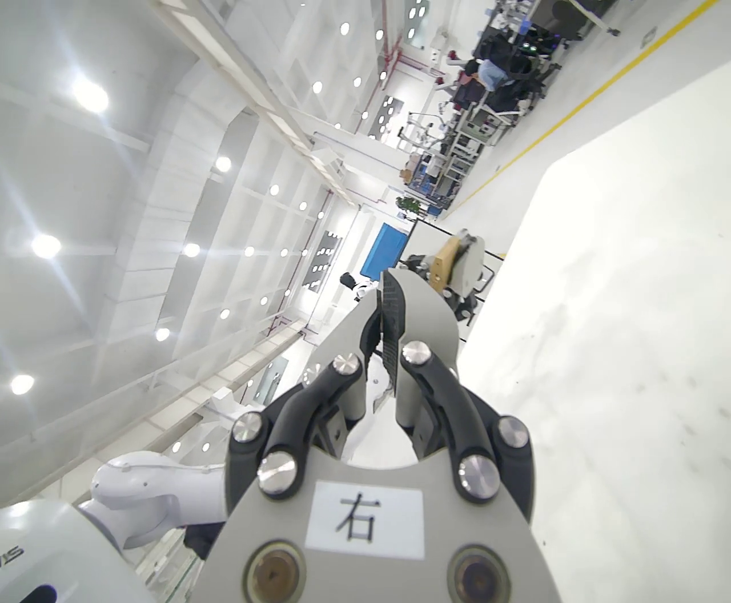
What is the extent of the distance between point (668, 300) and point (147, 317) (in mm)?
5252

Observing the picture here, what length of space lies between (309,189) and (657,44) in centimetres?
614.7

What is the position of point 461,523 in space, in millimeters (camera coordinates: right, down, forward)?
(18, 49, 54)

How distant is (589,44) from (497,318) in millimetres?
3812

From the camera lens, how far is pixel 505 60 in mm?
3408

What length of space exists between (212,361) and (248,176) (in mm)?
3889

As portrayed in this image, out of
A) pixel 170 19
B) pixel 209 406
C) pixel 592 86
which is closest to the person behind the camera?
pixel 592 86

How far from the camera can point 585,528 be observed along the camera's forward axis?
0.207 metres

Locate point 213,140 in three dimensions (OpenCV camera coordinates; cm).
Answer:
(-223.4, -204.0, 368.8)

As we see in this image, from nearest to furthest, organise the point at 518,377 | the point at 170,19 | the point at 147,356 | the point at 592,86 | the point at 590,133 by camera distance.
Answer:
the point at 518,377, the point at 590,133, the point at 592,86, the point at 170,19, the point at 147,356

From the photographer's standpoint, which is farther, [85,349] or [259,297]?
[259,297]

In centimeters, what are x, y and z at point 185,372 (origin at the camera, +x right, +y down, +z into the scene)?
(-365.2, 167.4, 509.4)

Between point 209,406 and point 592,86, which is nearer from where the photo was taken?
point 592,86

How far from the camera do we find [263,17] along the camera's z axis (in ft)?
11.375

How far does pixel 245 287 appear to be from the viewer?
593.1cm

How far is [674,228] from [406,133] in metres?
7.139

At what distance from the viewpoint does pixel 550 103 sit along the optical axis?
3.018 meters

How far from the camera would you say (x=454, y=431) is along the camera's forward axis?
0.067 meters

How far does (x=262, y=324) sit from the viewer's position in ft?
22.298

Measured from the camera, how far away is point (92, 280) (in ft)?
10.494

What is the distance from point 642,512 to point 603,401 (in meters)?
0.093

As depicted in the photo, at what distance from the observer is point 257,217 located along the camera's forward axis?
5.411 m

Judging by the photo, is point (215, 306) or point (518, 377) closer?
point (518, 377)
